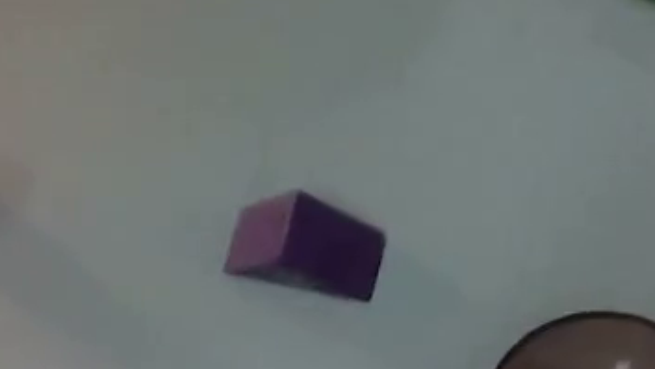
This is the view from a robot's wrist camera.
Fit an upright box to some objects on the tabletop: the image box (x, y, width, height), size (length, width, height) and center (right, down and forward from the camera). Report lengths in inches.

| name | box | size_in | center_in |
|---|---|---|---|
| purple block | [225, 191, 161, 109] | [2.2, 1.2, 1.3] | [-0.4, 0.9, 16.4] |

